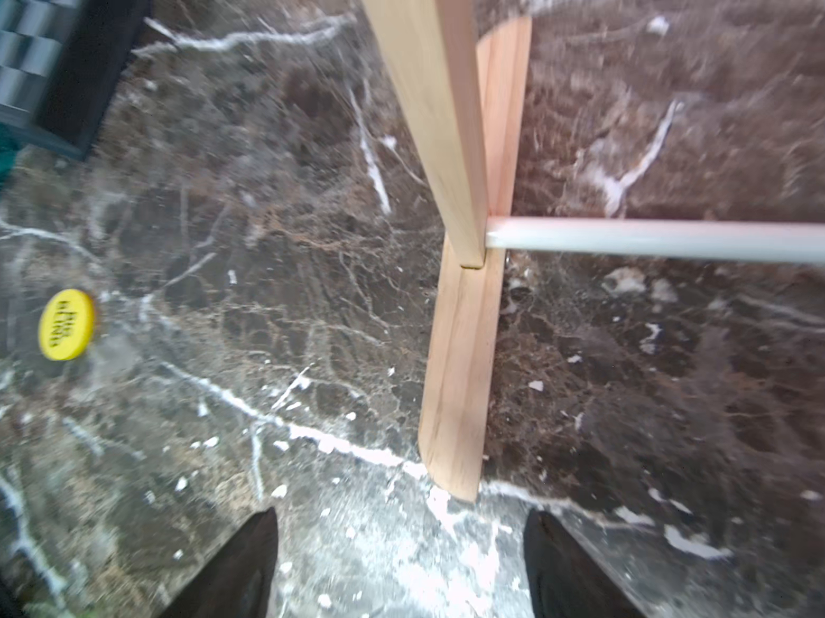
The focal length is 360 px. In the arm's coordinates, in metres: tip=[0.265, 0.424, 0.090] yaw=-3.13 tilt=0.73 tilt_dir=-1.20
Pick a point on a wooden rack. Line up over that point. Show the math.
Wooden rack: pixel (461, 357)
Where the gripper would land: (445, 480)
Error right in the image: about 0.010 m
Error up in the image: about 0.051 m
Image right, in the arm's axes = (cos(yaw), sin(yaw)) = (cos(-3.13), sin(-3.13)) = (-1.000, -0.012)
Image up, in the arm's axes = (-sin(yaw), cos(yaw)) = (0.012, -1.000)
Move = error right * image right + error up * image up = 0.010 * (-1.000, -0.012) + 0.051 * (0.012, -1.000) = (-0.009, -0.051) m
Goal = tip + move = (0.265, 0.424) + (-0.009, -0.051) = (0.256, 0.373) m
Length of the move = sqrt((-0.009)^2 + (-0.051)^2) = 0.052 m
Already lined up (within 0.02 m)? 0.052 >= 0.02, so no
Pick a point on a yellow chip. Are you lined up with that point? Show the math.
Yellow chip: pixel (64, 323)
Where the gripper would land: (445, 480)
Error right in the image: about -0.280 m
Error up in the image: about 0.085 m
Image right, in the arm's axes = (cos(yaw), sin(yaw)) = (cos(-3.13), sin(-3.13)) = (-1.000, -0.012)
Image up, in the arm's axes = (-sin(yaw), cos(yaw)) = (0.012, -1.000)
Move = error right * image right + error up * image up = -0.280 * (-1.000, -0.012) + 0.085 * (0.012, -1.000) = (0.281, -0.082) m
Goal = tip + move = (0.265, 0.424) + (0.281, -0.082) = (0.546, 0.342) m
Length of the move = sqrt(0.281^2 + (-0.082)^2) = 0.293 m
Lined up (within 0.02 m)? 0.293 >= 0.02, so no
